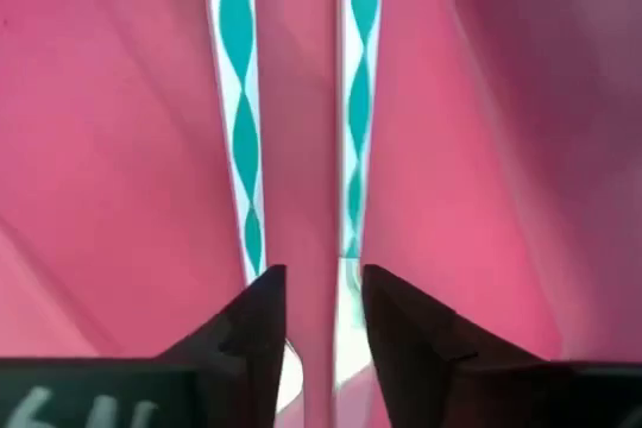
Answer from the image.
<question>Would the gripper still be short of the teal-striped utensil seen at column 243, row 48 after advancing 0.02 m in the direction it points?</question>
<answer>yes</answer>
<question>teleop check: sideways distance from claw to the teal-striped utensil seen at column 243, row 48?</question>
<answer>left by 0.025 m</answer>
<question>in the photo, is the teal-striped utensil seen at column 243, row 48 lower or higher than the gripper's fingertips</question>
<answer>higher</answer>
